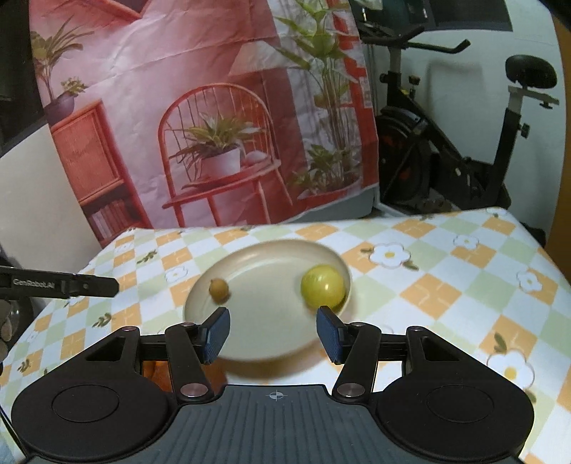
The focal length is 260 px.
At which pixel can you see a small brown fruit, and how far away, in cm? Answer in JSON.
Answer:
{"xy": [218, 289], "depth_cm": 32.5}

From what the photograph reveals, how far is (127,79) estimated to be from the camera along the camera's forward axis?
627mm

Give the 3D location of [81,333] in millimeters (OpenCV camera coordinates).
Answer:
(-308, 134, 332)

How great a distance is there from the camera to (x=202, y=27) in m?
0.638

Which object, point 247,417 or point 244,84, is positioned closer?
point 247,417

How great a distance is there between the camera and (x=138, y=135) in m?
0.727

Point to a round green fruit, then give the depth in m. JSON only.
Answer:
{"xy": [323, 286], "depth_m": 0.262}

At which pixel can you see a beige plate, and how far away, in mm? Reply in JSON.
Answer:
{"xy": [264, 343], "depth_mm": 261}

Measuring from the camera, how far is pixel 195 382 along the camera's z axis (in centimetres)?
6.1

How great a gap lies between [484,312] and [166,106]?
0.932 metres

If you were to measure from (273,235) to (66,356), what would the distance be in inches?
15.81

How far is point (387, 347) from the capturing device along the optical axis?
0.083m

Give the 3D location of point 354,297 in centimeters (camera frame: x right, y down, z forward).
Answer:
(9.2, 5.4, 28.7)

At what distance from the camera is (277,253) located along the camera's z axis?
0.370m

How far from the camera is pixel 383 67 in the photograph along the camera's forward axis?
0.983 m

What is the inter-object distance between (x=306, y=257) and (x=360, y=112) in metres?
0.962

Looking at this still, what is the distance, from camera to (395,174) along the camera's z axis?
1.182 m

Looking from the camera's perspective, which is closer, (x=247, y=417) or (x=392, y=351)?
(x=247, y=417)

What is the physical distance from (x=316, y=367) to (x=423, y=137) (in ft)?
3.701

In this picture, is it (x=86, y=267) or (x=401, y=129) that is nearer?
(x=86, y=267)
